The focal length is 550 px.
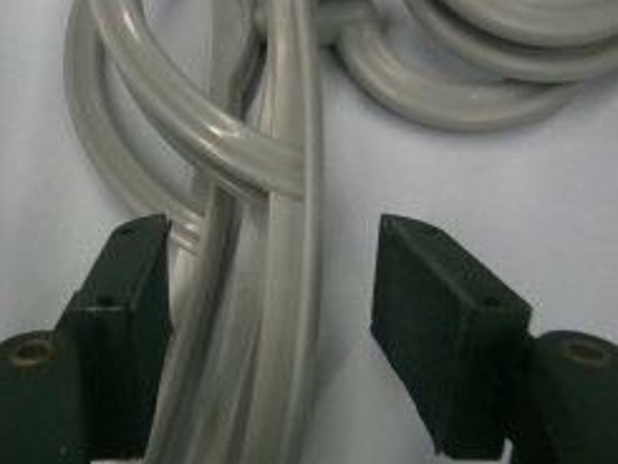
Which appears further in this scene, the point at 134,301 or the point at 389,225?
the point at 389,225

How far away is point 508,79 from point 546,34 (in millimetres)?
14

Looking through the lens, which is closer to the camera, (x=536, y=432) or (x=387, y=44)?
(x=536, y=432)

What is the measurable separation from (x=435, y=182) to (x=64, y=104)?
10.1cm

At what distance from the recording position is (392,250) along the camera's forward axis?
0.094m

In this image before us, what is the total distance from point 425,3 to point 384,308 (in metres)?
0.080

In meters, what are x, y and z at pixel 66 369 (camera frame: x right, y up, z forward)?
(-0.028, -0.016, 0.060)

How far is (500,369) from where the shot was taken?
0.245ft

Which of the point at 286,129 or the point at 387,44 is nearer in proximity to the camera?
the point at 286,129

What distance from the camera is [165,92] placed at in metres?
0.103

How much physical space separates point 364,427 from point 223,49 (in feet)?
0.333

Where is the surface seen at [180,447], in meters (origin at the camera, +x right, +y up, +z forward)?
(-0.026, -0.043, 0.108)

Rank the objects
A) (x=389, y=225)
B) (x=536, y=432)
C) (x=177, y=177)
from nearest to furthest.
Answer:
(x=536, y=432) → (x=389, y=225) → (x=177, y=177)

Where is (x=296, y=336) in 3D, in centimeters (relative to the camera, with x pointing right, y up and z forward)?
(-0.3, -2.0, 10.7)

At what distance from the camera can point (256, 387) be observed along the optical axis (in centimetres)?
10.7

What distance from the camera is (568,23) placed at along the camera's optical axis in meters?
0.132

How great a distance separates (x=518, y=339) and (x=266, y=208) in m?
0.061

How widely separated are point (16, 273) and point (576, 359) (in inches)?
4.73

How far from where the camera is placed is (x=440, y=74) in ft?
0.488

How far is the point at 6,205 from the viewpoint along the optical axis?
13.4 cm

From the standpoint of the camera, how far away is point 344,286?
0.131m

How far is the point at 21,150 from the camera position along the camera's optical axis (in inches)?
5.49

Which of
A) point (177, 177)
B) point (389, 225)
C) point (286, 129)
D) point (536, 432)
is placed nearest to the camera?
point (536, 432)
